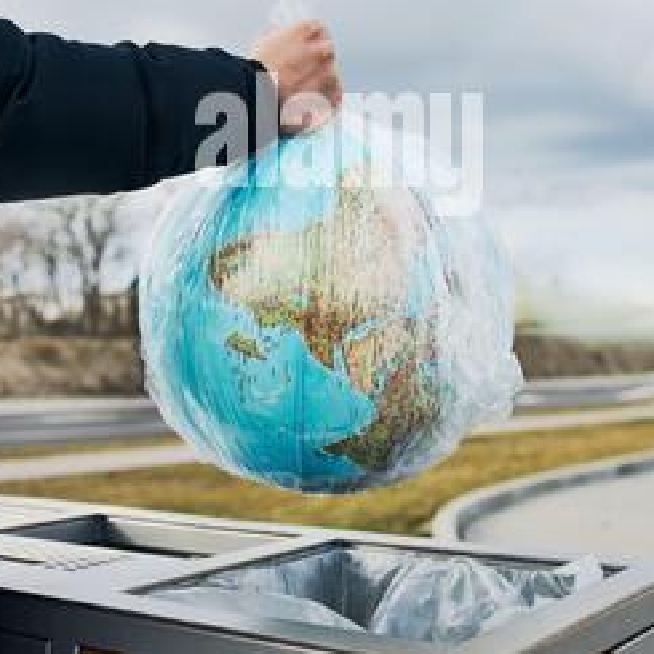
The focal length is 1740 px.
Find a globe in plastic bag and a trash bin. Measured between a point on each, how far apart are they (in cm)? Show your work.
Globe in plastic bag: pixel (324, 316), depth ~ 182.5 cm
Trash bin: pixel (321, 636), depth ~ 171.2 cm
Gap in the image plane ~ 30.5 cm
Depth gap = 182.5 - 171.2 = 11.3 cm
Distance = sqrt(gap in the image plane**2 + depth gap**2) = sqrt(30.5**2 + 11.3**2) = 32.5 cm
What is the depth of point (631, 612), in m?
1.878
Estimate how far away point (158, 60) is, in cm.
179.6
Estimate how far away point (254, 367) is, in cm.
184.2
